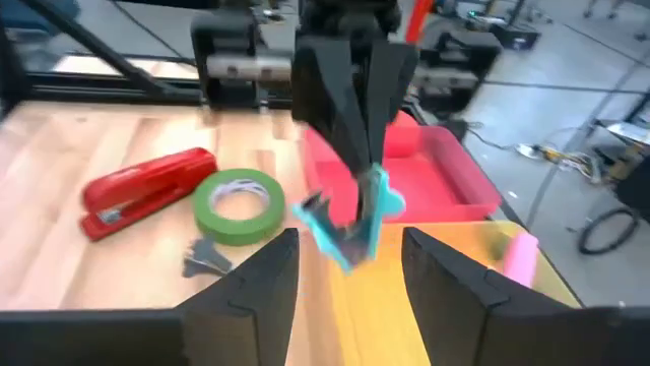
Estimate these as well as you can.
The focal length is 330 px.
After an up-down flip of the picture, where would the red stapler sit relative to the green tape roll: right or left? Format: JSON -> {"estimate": "left"}
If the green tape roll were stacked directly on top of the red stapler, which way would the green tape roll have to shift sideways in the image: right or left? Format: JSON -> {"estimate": "left"}
